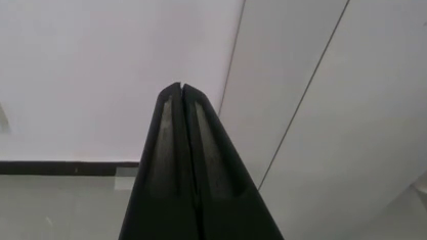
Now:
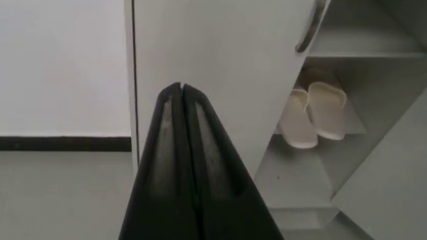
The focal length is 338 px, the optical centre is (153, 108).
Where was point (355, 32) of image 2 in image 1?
out of view
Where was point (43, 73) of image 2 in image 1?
[120, 99]
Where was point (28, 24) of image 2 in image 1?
[114, 50]
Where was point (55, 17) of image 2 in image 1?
[146, 43]
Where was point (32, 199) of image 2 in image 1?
[98, 231]
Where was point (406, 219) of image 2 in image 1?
out of view
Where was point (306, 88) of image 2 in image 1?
hidden
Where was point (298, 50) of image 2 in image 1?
out of view
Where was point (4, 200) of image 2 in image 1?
[69, 231]
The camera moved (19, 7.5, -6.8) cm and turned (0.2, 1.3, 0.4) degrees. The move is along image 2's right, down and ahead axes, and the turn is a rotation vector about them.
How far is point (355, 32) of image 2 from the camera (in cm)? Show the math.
In image 1: out of view, so can't triangulate
Estimated depth ~ 62.1 cm
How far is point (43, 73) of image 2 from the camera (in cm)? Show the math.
In image 1: (120, 99)
Lens distortion: small
Corrected for the turn = (120, 99) rotated by (-0.2, -1.3, -0.4) degrees = (112, 100)
Disparity in x = 112 - 43 = 69 px
Pixels from centre = 112 - 153 = -41 px
Depth = (focal length * move right - pixels from centre * move ahead) / disparity = (338 * 19 - (-41) * (-6.8)) / 69 = (6422 - 278.8) / 69 = 6143.2 / 69 = 89.0 cm
